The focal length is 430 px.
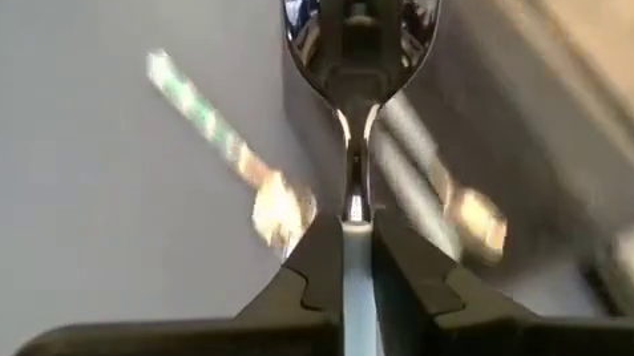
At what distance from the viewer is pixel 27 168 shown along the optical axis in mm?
264

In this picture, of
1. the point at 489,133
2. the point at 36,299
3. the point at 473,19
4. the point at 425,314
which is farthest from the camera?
the point at 489,133

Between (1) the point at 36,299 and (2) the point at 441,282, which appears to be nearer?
(2) the point at 441,282

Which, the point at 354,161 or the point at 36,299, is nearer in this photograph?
the point at 354,161

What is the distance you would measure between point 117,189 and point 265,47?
0.503ft

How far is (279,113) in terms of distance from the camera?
30.8 centimetres

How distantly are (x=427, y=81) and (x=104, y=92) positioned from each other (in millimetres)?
236

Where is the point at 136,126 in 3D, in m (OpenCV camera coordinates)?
(-0.121, -0.034, 0.287)

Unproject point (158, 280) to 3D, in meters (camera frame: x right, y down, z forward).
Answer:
(-0.089, 0.058, 0.244)

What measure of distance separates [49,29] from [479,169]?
1.084 feet

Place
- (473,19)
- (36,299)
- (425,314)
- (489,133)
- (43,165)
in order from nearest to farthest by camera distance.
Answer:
(425,314) < (36,299) < (43,165) < (473,19) < (489,133)

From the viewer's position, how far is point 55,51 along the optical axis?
1.006 ft

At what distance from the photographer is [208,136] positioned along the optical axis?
29.2 cm

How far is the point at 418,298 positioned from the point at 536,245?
0.819 ft

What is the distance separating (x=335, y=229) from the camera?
0.314 ft

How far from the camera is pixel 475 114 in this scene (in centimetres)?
31.9

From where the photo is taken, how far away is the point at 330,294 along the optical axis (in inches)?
2.67

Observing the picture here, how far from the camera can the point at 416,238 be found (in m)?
0.090

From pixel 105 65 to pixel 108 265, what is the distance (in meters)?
0.148

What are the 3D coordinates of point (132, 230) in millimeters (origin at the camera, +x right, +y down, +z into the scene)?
(-109, 31, 255)

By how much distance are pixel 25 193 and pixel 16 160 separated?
0.083 feet

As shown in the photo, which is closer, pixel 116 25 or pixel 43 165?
pixel 43 165

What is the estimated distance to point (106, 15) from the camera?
0.329 m
